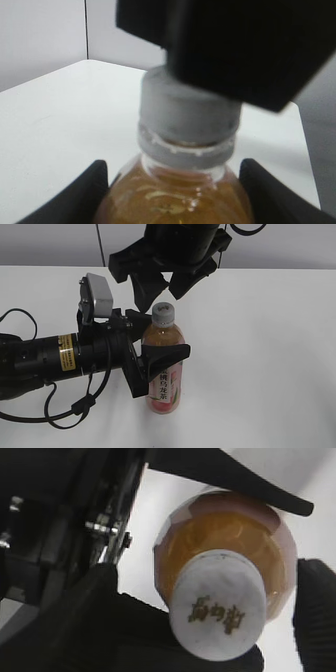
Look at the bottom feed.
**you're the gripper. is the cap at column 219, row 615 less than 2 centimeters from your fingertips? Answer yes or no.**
Yes.

